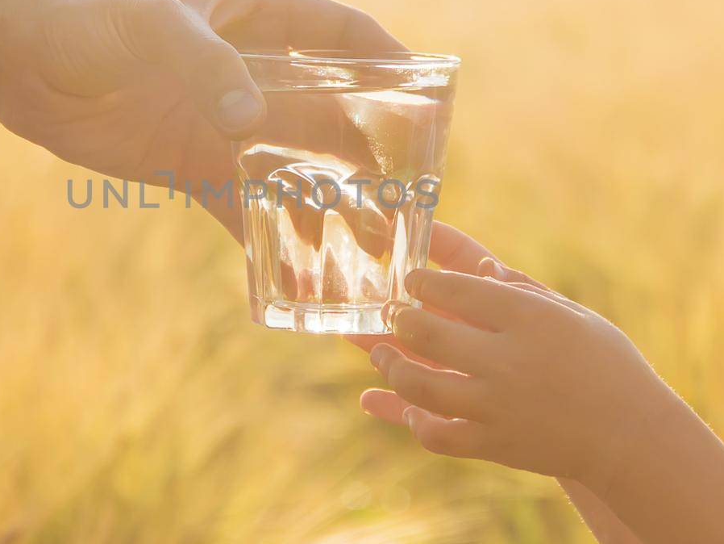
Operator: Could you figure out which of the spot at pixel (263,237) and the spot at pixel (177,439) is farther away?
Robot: spot at pixel (177,439)
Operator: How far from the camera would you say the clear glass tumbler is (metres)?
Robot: 0.606
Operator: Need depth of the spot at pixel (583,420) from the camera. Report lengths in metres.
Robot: 0.553
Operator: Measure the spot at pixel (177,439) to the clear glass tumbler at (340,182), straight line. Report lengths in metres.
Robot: 0.246
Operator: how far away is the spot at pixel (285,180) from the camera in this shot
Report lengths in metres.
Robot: 0.616
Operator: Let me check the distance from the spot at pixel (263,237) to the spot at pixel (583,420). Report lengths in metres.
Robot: 0.140
